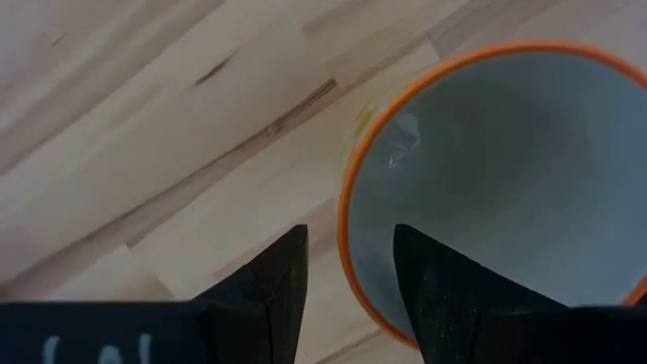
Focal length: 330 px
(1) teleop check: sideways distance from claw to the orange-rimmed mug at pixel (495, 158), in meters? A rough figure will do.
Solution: Right by 0.08 meters.
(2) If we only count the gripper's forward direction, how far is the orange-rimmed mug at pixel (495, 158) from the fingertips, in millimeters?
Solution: 63 millimeters.
